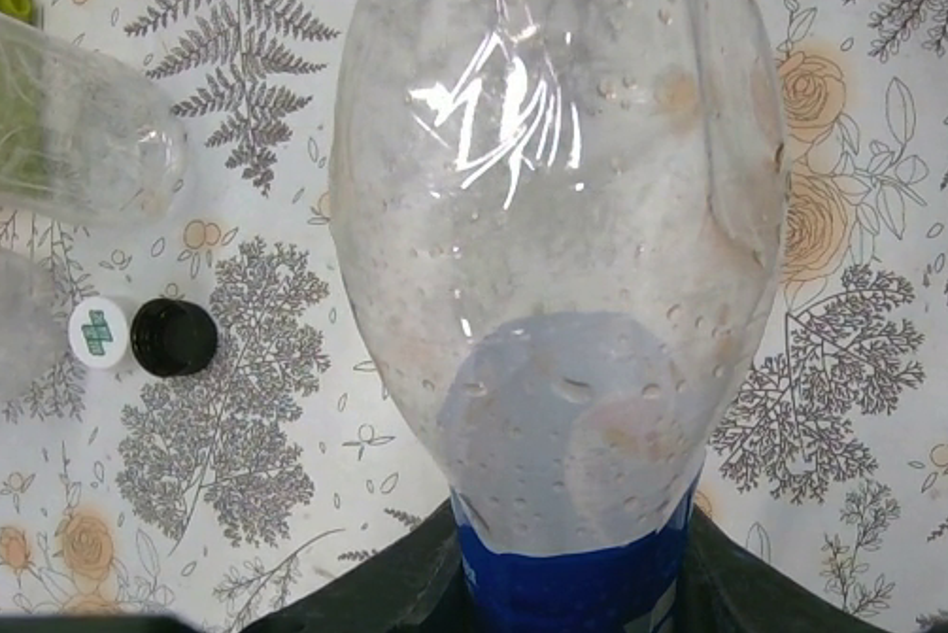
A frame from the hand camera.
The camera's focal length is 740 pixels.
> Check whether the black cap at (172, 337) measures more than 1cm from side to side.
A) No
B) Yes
B
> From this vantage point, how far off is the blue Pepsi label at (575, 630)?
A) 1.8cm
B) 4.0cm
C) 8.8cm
C
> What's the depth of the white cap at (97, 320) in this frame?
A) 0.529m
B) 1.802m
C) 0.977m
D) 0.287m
D
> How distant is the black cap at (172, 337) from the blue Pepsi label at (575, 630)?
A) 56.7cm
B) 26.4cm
B
